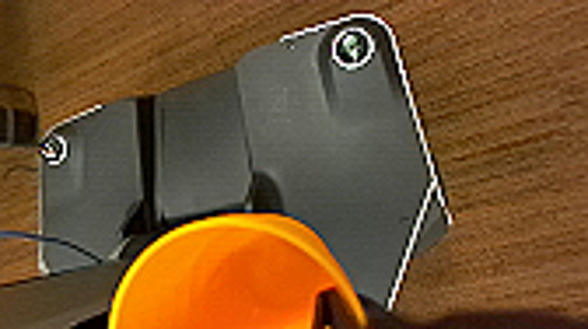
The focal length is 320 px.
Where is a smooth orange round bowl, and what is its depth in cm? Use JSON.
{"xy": [236, 271], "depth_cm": 15.4}
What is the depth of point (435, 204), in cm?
37.9
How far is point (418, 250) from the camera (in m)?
0.383
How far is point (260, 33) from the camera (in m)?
0.648
